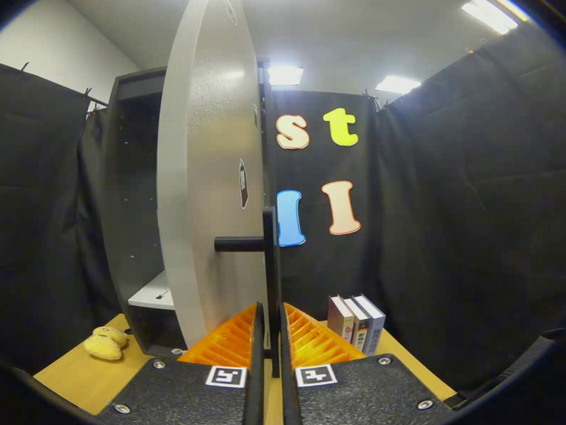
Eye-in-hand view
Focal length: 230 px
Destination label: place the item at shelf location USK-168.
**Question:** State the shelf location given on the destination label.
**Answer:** The shelf location is USK-168.

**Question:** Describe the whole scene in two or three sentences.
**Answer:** A gripper with orange ribbed fingers is in front of a tall cabinet whose light grey door stands open, with a black handle in the middle of the view. Yellow objects lie on the wooden surface to the left, and a few books stand upright to the right. Black curtains surround the area, and colourful letter shapes hang on the one at the back.

**Question:** How much distance lies between the point at 407,243 and the dark cabinet @ 132,211, point to point, in inches?
**Answer:** Around 44.2 inches

**Question:** i need the depth for the point at 364,212
I need it in inches.
**Answer:** Around 48.3 inches

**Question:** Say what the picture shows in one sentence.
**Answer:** It shows a gripper with orange fingers by the open door of a cabinet, with books, yellow objects and letter shapes on a black curtain around it.

**Question:** At what distance from the camera does the dark cabinet @ 132,211 appear, in inches?
**Answer:** Around 21.7 inches

